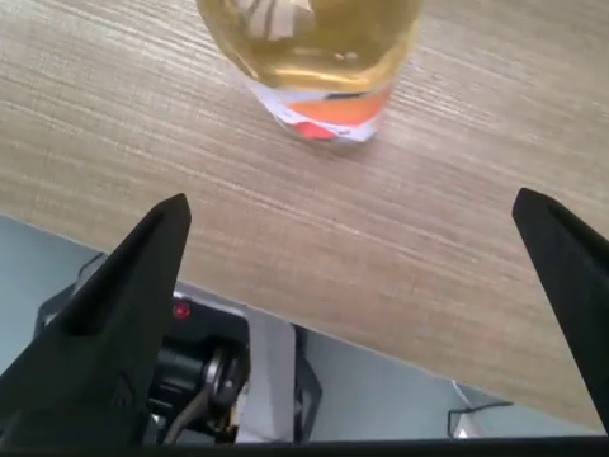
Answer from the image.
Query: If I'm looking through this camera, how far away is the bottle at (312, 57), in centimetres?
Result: Around 10.3 centimeters.
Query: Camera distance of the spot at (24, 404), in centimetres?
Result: Around 6.5 centimeters.
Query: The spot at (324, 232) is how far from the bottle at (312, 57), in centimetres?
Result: Around 15.5 centimeters.
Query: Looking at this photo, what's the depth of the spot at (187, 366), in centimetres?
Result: Around 88.3 centimeters.
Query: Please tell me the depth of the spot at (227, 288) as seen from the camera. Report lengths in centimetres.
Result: Around 25.9 centimeters.
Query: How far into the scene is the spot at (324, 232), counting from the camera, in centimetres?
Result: Around 25.1 centimeters.
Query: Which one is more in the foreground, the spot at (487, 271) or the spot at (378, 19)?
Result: The spot at (378, 19).
